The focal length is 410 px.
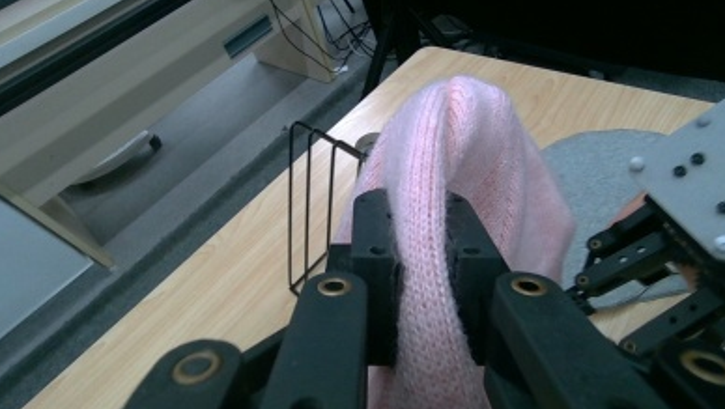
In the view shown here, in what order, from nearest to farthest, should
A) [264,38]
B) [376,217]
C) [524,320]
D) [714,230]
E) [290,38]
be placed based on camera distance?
[524,320]
[376,217]
[714,230]
[264,38]
[290,38]

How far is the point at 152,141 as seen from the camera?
70.58 inches

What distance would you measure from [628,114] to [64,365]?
1.54 m

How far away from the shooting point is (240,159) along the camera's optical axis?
1.62m

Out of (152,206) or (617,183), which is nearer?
(617,183)

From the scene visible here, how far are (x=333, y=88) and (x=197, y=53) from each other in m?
0.60

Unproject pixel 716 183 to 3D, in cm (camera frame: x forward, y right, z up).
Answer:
(15.7, 13.9, 0.8)

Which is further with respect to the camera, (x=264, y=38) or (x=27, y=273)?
(x=264, y=38)

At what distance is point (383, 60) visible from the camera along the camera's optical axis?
154.2 centimetres

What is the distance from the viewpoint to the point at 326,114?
1661 millimetres

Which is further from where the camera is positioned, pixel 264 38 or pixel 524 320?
pixel 264 38

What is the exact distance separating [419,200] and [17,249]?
150.1 centimetres

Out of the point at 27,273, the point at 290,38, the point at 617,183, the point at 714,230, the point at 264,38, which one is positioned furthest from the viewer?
the point at 290,38

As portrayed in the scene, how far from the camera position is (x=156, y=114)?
4.387 feet

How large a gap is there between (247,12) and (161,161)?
749 mm

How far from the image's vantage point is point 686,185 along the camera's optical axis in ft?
0.55

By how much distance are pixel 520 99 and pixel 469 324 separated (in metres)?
0.56

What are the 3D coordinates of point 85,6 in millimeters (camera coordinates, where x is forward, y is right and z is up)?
(1056, -726, 519)

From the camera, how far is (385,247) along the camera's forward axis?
0.269 feet

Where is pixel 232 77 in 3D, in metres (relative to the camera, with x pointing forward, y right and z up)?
(2.046, -0.656, 0.643)

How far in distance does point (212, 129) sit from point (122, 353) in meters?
1.47

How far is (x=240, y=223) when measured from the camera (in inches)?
21.88

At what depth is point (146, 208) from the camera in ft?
5.16
